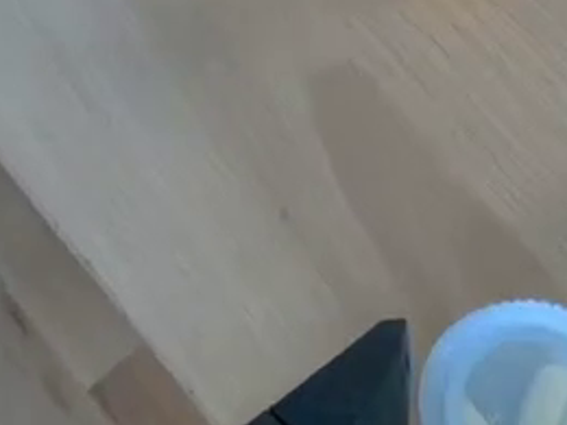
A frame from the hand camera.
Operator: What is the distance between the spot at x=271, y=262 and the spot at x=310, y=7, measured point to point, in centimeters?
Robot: about 6.6 cm
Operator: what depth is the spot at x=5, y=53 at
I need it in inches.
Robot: about 7.7 in
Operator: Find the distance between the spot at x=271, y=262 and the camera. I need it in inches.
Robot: about 6.8 in
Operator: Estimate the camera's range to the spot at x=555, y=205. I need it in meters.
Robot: about 0.162 m
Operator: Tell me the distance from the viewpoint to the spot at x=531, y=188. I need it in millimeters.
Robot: about 164 mm
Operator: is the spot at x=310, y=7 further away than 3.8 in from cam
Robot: yes
